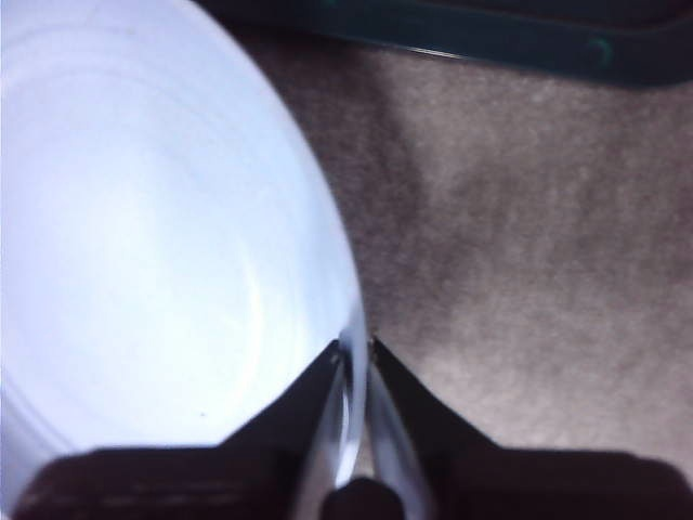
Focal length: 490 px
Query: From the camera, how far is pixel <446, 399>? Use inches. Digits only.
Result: 5.4
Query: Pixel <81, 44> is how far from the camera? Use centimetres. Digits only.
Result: 13.9
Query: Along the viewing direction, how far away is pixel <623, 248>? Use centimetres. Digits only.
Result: 11.2
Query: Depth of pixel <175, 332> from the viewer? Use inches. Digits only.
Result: 6.4
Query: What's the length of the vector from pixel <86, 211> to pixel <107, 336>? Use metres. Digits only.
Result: 0.045
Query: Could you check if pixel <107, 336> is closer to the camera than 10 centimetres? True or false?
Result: False
